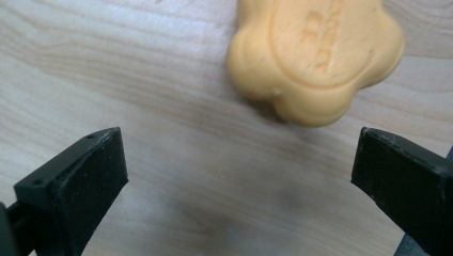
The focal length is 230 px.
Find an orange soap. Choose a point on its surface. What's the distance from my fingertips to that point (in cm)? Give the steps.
Where the fingertips would meet: at (244, 141), depth: about 11.2 cm
Orange soap: at (314, 57), depth: about 7.8 cm
Forward = object depth - fingertip depth = 7.8 - 11.2 = -3.4 cm
Right of the fingertips: about 2.1 cm
Down from the fingertips: about -3.0 cm
Straight-line distance = sqrt(forward^2 + right^2 + down^2) = sqrt((-3.4)^2 + 2.1^2 + (-3.0)^2) = 5.0 cm
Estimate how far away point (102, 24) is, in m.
0.106
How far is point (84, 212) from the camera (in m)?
0.064
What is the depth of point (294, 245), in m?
0.126
